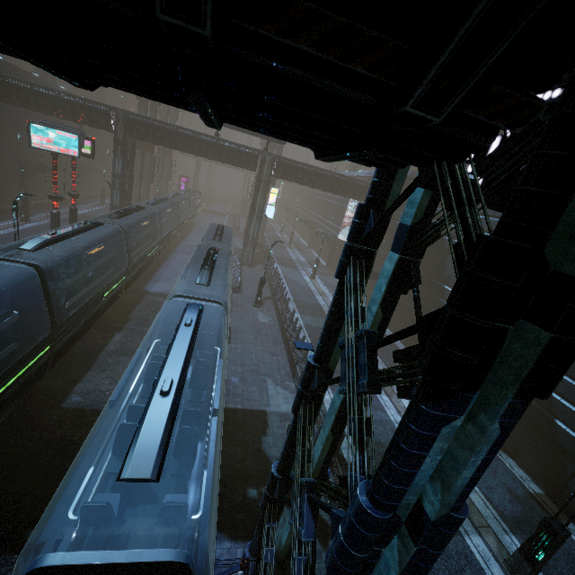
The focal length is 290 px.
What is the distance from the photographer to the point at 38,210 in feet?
107

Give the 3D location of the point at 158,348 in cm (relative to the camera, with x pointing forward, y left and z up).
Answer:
(1123, 504, -237)

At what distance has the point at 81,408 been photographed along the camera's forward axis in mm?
12141

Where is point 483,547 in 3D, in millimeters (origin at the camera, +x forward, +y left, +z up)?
(9883, -6748, -8941)

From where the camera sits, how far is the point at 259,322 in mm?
21094

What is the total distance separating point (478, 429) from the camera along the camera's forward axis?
9.70ft

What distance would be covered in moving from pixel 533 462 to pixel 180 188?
67.7 m

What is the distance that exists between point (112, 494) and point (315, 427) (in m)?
8.26

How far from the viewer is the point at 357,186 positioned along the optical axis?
30906 mm

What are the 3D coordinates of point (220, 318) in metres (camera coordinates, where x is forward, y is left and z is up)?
(11.18, 2.60, -1.21)

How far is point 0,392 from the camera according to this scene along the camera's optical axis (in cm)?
910

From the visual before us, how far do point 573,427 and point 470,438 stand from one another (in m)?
14.4

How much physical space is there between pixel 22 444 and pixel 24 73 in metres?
41.1

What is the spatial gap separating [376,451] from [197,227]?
4632cm

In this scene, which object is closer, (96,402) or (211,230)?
(96,402)

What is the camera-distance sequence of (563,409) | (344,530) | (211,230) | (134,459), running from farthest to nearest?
(211,230), (563,409), (134,459), (344,530)

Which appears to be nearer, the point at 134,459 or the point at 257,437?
the point at 134,459

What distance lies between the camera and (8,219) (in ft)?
90.5

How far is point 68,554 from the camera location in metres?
3.56

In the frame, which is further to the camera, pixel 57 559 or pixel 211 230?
pixel 211 230

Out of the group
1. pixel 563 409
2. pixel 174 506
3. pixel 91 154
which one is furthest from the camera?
pixel 91 154

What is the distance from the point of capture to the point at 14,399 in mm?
10094

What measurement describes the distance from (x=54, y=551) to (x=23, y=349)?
6.96 m
